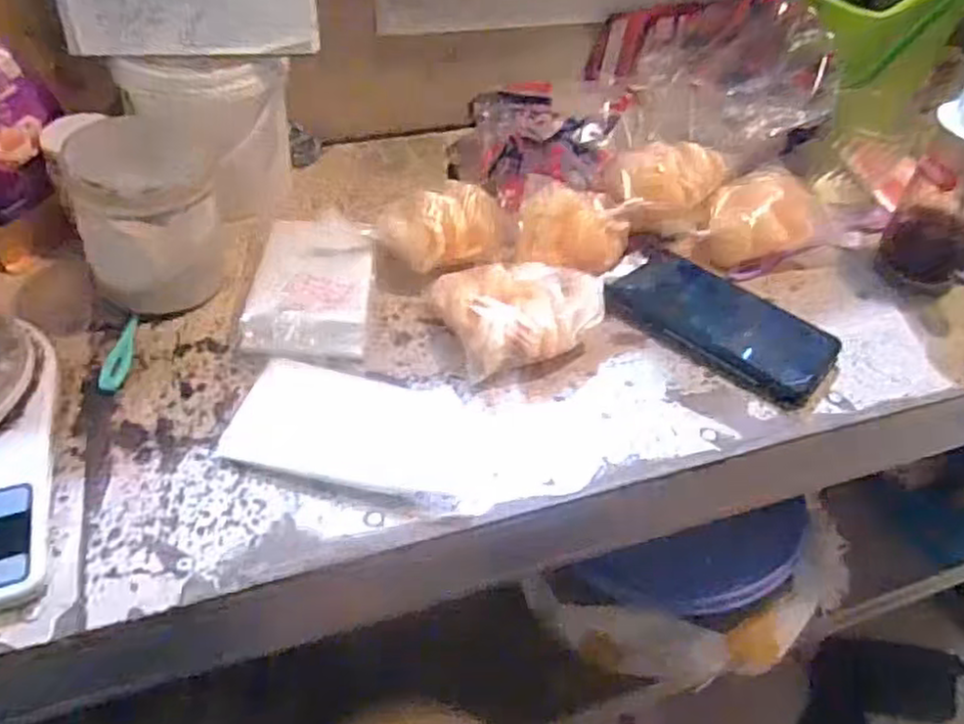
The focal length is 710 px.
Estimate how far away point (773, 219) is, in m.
0.539
